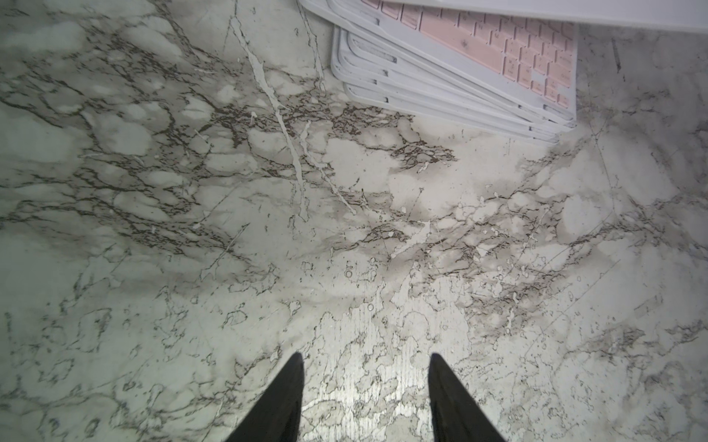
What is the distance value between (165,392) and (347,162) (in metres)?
0.18

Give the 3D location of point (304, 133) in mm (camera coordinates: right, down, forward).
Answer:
(-45, -66, 192)

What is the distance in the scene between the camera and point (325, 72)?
0.20 metres

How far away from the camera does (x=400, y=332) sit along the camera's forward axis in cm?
19.9

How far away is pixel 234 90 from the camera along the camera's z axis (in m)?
0.18

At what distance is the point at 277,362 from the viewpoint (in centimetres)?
17.0

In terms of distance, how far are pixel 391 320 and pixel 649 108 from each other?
45.0cm

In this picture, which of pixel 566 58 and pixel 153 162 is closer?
pixel 153 162

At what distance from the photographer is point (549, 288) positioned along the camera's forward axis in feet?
0.82

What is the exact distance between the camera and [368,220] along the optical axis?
0.20 m

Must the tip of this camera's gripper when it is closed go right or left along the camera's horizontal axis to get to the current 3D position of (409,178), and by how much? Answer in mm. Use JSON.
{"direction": "right", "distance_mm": 41}

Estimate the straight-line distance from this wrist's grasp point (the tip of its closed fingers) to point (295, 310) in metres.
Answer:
0.09

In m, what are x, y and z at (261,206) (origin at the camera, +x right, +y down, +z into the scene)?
(-0.071, -0.012, 0.176)

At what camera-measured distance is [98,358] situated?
0.14 metres

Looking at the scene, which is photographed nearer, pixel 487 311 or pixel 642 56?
pixel 487 311

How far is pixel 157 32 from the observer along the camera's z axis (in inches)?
6.64

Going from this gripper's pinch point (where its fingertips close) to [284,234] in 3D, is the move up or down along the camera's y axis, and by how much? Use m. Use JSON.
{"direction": "up", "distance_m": 0.043}

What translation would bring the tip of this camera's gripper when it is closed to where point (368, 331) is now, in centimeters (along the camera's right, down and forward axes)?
(0.5, 2.7, 9.6)

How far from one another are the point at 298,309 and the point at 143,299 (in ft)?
0.30

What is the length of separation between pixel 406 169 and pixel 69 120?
225 mm

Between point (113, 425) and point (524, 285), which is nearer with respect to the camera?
point (113, 425)

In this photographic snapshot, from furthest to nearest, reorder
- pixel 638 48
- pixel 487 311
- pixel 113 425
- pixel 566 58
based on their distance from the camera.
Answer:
pixel 638 48
pixel 566 58
pixel 487 311
pixel 113 425

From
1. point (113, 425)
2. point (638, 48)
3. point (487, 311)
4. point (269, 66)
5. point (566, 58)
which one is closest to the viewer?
point (113, 425)

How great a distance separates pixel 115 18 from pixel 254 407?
237mm

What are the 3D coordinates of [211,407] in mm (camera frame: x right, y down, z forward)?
(-93, 105, 152)

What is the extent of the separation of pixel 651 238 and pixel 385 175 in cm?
35.5

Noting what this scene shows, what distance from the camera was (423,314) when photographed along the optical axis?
20.6cm
